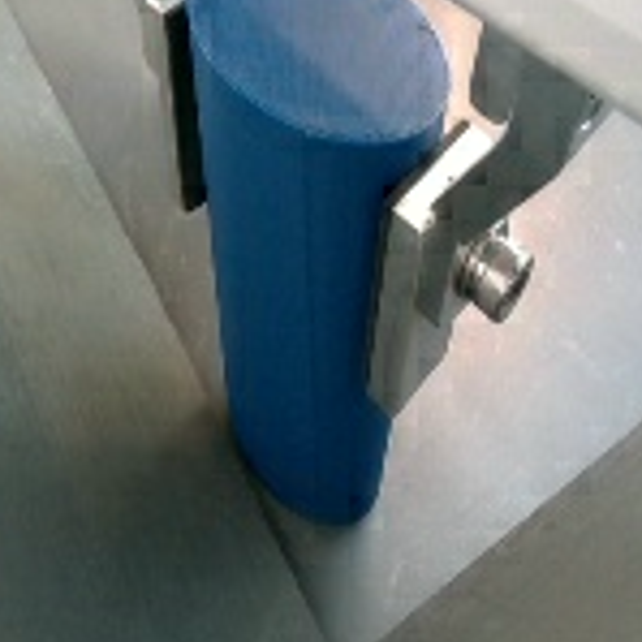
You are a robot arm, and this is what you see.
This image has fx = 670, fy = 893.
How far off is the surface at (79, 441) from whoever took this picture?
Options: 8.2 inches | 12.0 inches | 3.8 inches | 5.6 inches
5.6 inches
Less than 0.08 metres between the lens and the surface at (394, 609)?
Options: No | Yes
No
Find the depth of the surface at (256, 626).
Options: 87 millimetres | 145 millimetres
145 millimetres
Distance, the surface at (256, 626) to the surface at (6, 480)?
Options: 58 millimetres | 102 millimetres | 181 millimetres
58 millimetres
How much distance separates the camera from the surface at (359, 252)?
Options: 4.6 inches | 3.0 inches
4.6 inches
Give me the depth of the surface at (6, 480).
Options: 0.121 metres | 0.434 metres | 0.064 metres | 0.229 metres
0.121 metres
